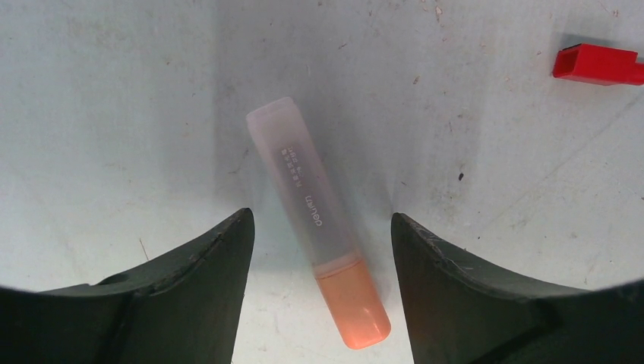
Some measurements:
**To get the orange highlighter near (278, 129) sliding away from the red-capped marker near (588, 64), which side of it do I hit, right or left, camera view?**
right

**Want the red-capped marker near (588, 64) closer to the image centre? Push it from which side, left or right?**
right

